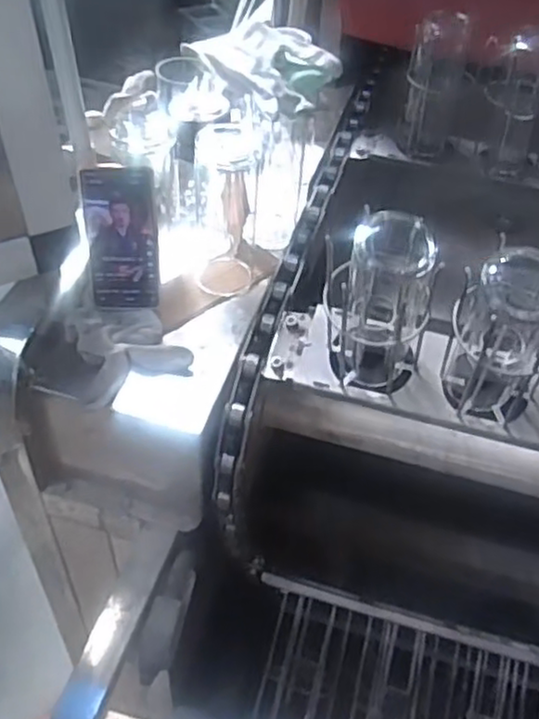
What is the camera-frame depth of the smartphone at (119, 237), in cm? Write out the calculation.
Edge pixels: (115, 165), (127, 309)
Real span across the line of sight ≈ 15.8 cm
Apparent span = √((127 − 115)² + (309 − 165)²) = 144 px
Focal length ≈ 690 px
Depth = focal length × real span / apparent span = 690 × 15.8 / 144 = 75.7 cm
